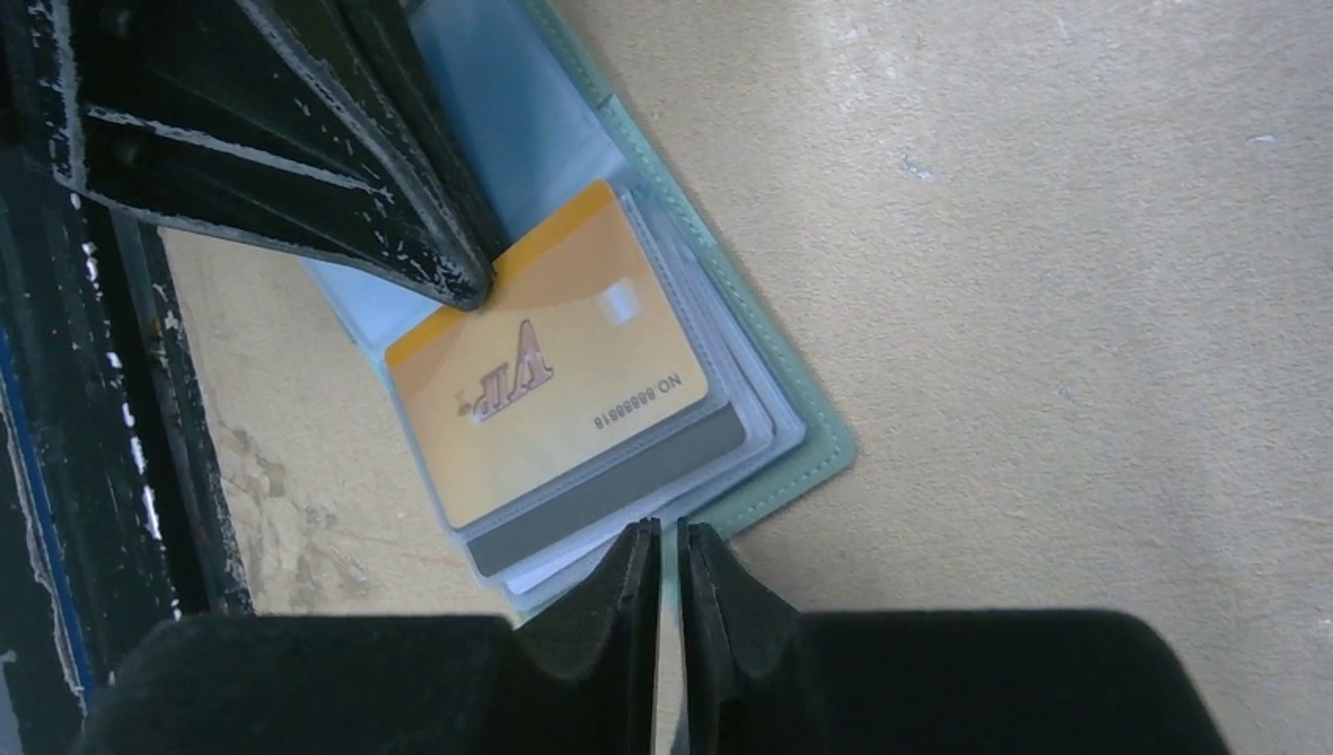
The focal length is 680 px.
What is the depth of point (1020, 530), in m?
0.143
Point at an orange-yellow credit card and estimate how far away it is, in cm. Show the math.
Position in the image: (535, 378)
Edge pixels: (493, 286), (586, 461)
Span in the image = sqrt((586 - 493)^2 + (461 - 286)^2) = 198 px
True span: about 5.0 cm
Depth = focal length * true span / span in the image = 680 * 5.0 / 198 = 17.2 cm
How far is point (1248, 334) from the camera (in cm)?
12.5
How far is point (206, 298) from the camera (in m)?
0.228
